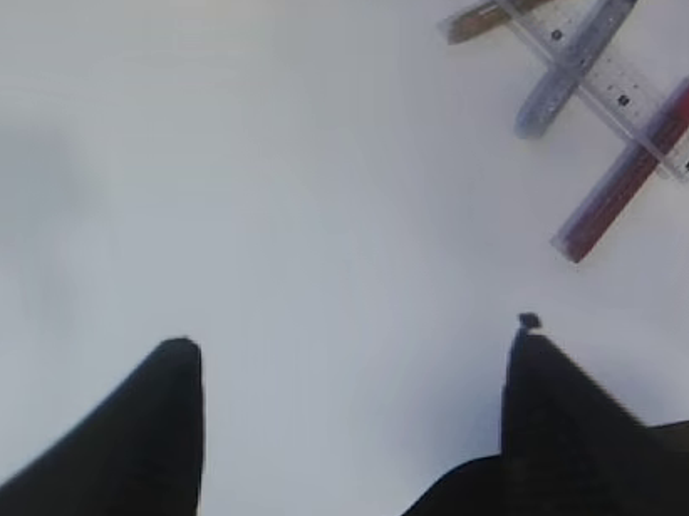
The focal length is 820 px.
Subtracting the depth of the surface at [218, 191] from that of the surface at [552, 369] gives -30.5cm.
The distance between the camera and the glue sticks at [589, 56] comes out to 44.3cm.
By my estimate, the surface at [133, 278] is 40.2cm from the camera.
